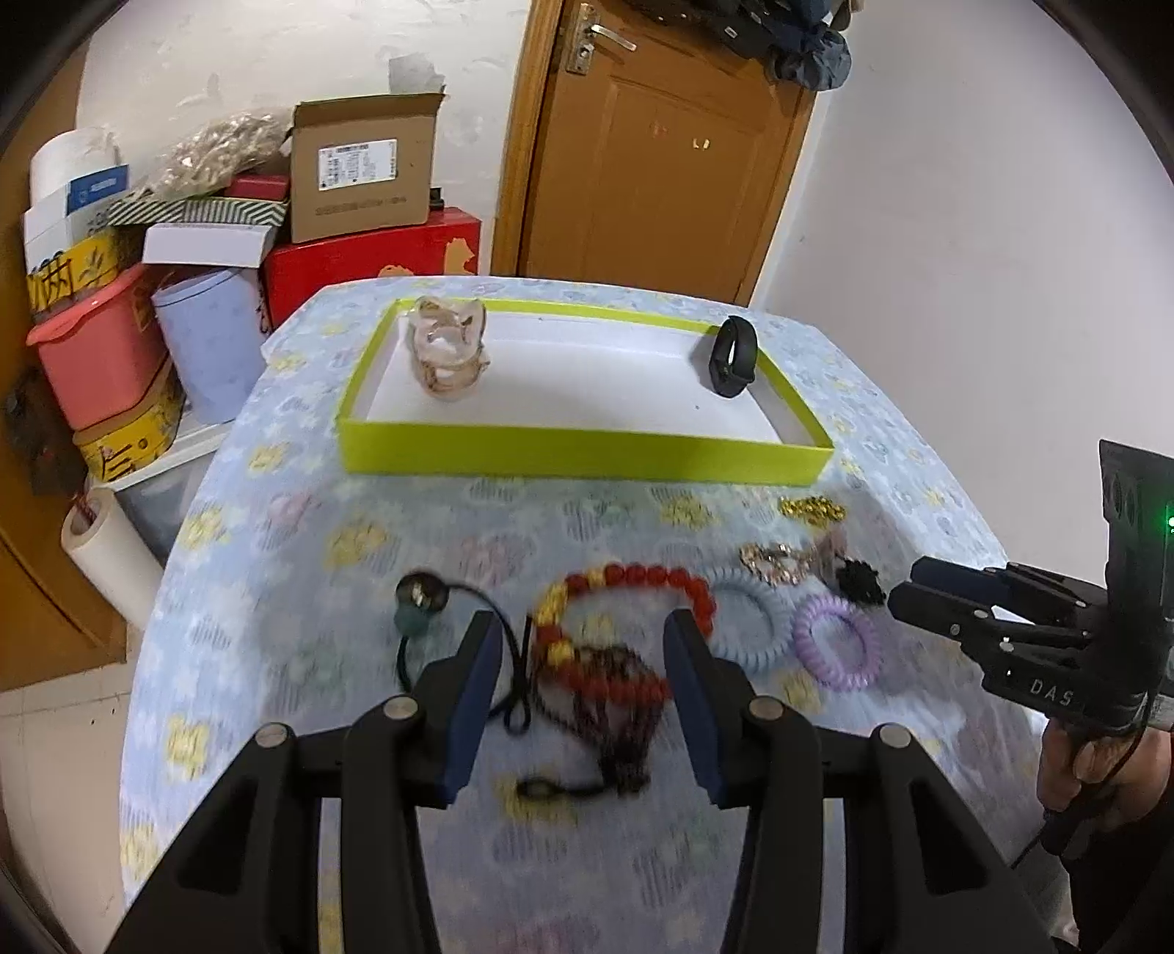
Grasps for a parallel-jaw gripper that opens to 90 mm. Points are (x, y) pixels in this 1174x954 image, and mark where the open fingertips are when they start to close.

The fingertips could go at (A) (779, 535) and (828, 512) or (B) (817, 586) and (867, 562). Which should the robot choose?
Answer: B

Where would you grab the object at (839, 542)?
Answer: [[824, 597], [864, 555]]

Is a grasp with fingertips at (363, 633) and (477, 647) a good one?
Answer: No

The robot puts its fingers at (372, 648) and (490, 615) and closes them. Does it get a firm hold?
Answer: No

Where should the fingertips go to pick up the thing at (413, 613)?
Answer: [[381, 591], [465, 623]]

